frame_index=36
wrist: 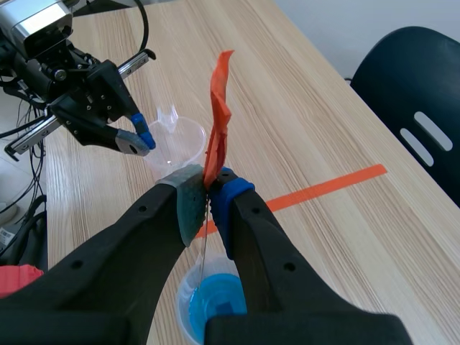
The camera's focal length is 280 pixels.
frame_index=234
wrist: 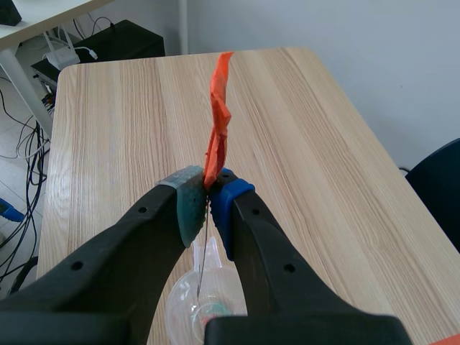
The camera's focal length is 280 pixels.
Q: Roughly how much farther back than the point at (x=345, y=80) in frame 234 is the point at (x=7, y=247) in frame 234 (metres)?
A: 0.141 metres
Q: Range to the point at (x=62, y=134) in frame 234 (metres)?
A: 0.500 metres
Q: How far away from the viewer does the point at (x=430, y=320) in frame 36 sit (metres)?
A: 0.352 metres
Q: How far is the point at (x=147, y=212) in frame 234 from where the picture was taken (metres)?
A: 0.086 metres
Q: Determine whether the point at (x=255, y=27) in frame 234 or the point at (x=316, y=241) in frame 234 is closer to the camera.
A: the point at (x=316, y=241) in frame 234
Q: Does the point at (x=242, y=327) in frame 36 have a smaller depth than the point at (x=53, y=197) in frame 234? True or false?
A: true
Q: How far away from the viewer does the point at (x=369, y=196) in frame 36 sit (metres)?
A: 0.446 metres
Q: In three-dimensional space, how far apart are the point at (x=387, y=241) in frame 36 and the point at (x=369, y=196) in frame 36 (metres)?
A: 0.075 metres
